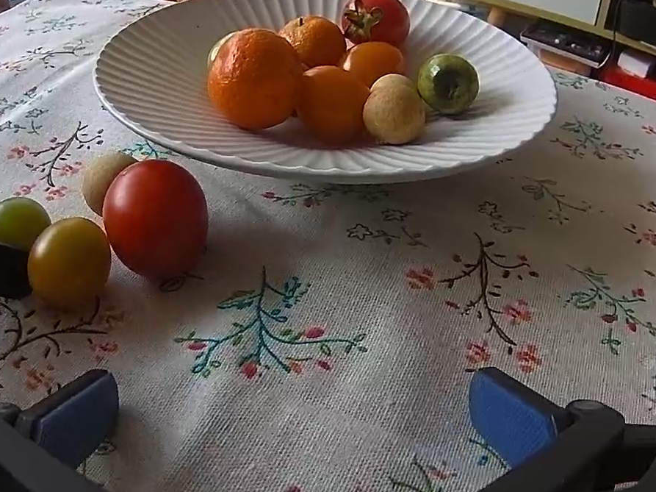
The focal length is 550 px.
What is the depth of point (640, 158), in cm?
24.9
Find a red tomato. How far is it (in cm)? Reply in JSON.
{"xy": [156, 209], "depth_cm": 16.6}
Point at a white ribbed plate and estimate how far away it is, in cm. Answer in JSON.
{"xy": [152, 70], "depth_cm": 24.1}
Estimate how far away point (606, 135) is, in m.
0.264
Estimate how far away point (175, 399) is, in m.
0.146
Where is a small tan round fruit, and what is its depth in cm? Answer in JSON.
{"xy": [393, 112], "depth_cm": 20.8}
